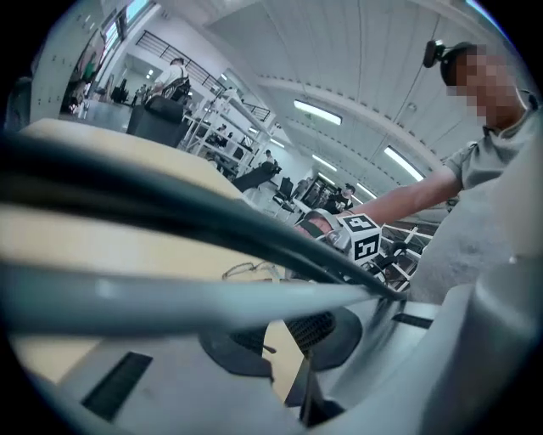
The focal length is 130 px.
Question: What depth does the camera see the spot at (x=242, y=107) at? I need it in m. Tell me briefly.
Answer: Somewhere near 2.61 m.

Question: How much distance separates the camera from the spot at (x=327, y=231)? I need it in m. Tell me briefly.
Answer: Maybe 0.23 m.

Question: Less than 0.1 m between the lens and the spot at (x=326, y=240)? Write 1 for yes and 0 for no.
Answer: 0

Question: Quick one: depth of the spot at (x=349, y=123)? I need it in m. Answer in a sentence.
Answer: It's roughly 2.29 m from the lens.

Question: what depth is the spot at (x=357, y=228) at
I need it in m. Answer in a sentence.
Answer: It's about 0.20 m away.

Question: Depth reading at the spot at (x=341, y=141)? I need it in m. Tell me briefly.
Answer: Maybe 3.28 m.

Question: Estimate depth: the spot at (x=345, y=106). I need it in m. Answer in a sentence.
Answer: It's about 1.71 m away.

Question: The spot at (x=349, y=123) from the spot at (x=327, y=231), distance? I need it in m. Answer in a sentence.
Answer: It's about 3.38 m.

